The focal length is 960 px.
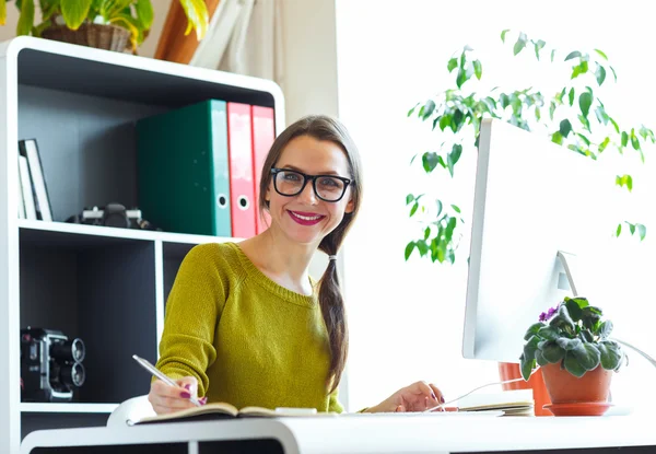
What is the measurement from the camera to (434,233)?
2.92 m

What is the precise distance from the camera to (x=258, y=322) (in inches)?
69.7

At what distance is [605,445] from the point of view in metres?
1.20

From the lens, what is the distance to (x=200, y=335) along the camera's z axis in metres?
1.62

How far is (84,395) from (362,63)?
1.35 metres

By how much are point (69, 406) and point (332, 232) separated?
3.06 feet

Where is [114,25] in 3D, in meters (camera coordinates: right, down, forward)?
(-0.61, -0.58, 2.75)

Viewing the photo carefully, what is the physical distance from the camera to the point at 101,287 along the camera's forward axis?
2.80 meters

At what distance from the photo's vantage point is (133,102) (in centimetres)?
309

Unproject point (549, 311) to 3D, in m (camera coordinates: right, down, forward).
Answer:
(0.33, 0.13, 1.43)

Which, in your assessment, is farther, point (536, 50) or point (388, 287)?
point (388, 287)

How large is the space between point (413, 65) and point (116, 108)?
99cm

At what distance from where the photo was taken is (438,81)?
3.17m

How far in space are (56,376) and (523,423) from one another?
1.78m

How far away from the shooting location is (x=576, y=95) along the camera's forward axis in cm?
282

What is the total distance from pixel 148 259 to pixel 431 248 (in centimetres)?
80

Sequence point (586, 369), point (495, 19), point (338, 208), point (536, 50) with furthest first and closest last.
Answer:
point (495, 19) > point (536, 50) > point (338, 208) > point (586, 369)

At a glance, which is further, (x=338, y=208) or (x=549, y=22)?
(x=549, y=22)

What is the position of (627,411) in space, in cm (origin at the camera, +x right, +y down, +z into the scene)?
(45, 28, 143)

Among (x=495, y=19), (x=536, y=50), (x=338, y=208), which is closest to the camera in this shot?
(x=338, y=208)

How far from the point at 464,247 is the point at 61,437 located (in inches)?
82.1

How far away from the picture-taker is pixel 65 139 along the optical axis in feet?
9.50

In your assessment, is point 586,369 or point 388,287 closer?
point 586,369
